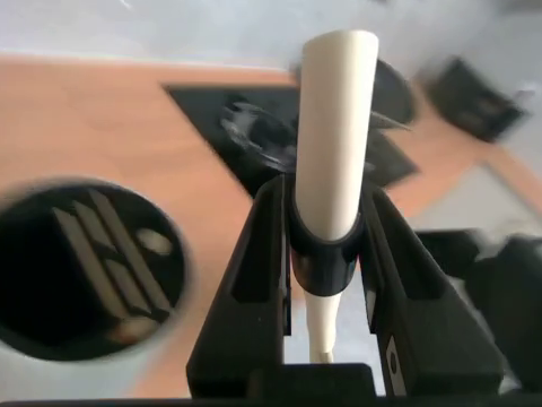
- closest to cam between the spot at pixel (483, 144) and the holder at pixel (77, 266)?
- The holder at pixel (77, 266).
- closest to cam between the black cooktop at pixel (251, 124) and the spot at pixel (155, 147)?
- The spot at pixel (155, 147).
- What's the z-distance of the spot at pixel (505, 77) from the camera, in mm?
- 1271 mm.
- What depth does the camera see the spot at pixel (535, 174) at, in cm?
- 124.1 cm.
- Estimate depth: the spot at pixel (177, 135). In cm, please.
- 64.9 cm.
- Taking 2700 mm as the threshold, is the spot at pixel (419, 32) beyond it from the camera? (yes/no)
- No.
